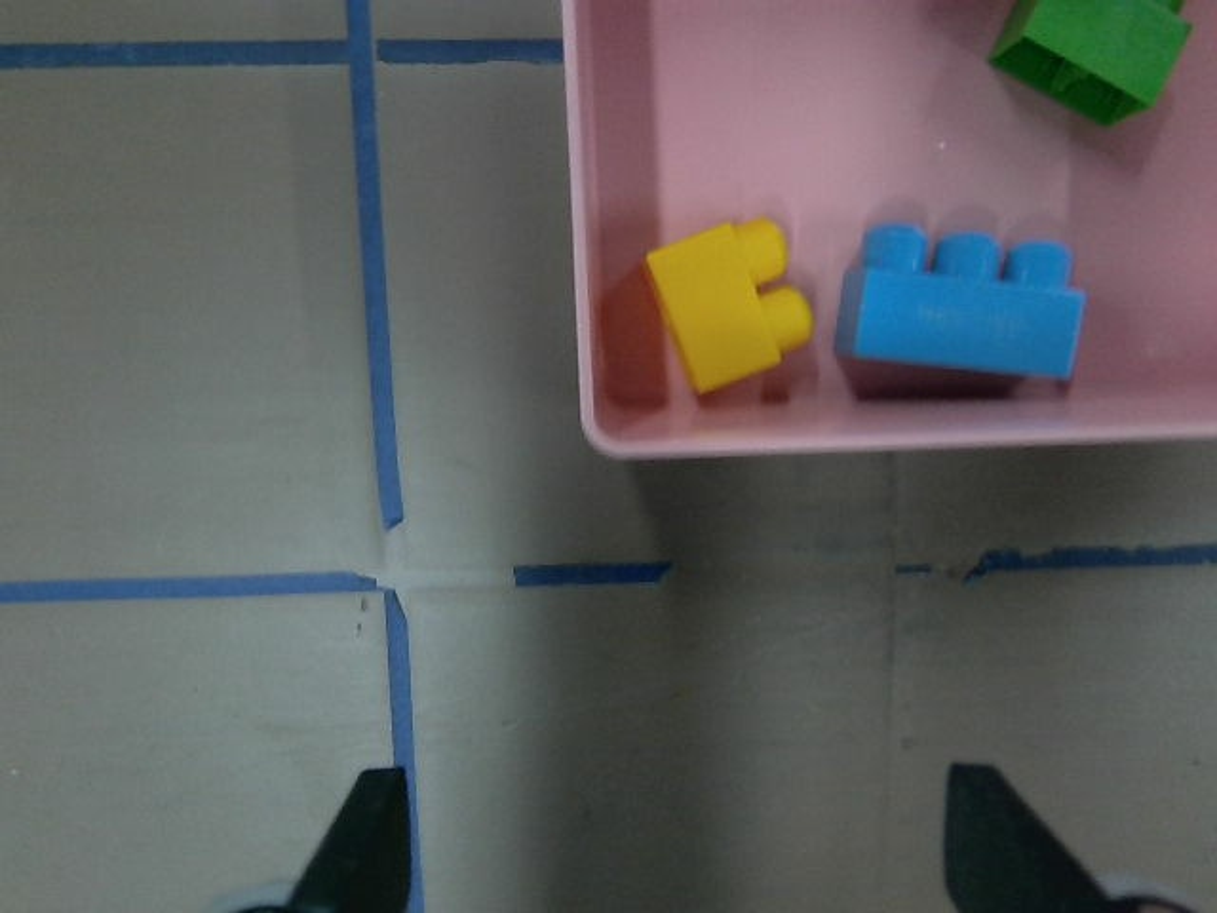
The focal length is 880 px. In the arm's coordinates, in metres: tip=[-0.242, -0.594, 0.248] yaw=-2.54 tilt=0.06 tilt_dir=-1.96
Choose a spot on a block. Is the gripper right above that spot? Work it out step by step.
Block: pixel (974, 314)
Where the gripper would land: (617, 539)
Gap right in the picture: about 0.151 m
Gap up in the picture: about 0.098 m
Picture right, in the arm's axes = (cos(yaw), sin(yaw)) = (cos(-2.54), sin(-2.54)) = (-0.824, -0.566)
Picture up, in the arm's axes = (-sin(yaw), cos(yaw)) = (0.566, -0.824)
Move = gap right * picture right + gap up * picture up = 0.151 * (-0.824, -0.566) + 0.098 * (0.566, -0.824) = (-0.069, -0.166) m
New position = tip + move = (-0.242, -0.594) + (-0.069, -0.166) = (-0.311, -0.760) m
Distance to move = sqrt((-0.069)^2 + (-0.166)^2) = 0.180 m
Lined up (within 0.02 m)? 0.180 >= 0.02, so no
